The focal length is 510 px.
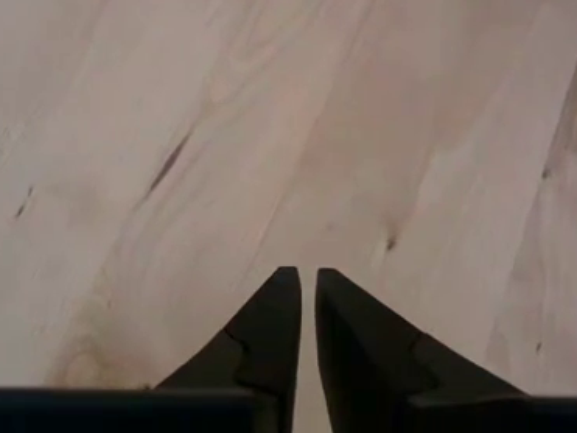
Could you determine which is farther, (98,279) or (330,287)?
(98,279)

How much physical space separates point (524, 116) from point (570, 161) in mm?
27

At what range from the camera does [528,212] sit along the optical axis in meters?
0.211

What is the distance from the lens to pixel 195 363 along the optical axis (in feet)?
0.213

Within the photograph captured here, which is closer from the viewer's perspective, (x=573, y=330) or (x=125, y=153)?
(x=125, y=153)

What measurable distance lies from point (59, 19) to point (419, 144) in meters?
0.147

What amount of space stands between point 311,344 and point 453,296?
0.192ft

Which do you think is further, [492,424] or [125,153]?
[125,153]

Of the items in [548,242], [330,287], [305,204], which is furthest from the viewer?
[548,242]

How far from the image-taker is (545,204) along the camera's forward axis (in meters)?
0.213

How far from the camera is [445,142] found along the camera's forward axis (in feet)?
0.682

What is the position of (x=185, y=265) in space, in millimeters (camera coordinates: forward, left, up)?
(176, 36, -17)

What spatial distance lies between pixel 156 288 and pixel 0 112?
3.28 inches

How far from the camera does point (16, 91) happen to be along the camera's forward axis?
0.568 ft

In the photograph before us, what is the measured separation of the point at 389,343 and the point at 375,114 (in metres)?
0.145

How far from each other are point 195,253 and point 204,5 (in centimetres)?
9.8

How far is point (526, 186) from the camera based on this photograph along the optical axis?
213 millimetres

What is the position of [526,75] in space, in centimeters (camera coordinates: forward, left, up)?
(22.2, -10.3, 6.1)

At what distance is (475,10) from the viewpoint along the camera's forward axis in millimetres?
222

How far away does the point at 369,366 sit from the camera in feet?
0.227

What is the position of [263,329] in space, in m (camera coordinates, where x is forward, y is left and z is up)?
(0.075, 0.004, -0.017)

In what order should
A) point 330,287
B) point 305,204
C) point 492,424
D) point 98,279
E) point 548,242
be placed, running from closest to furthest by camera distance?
1. point 492,424
2. point 330,287
3. point 98,279
4. point 305,204
5. point 548,242

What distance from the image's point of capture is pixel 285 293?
0.091 metres
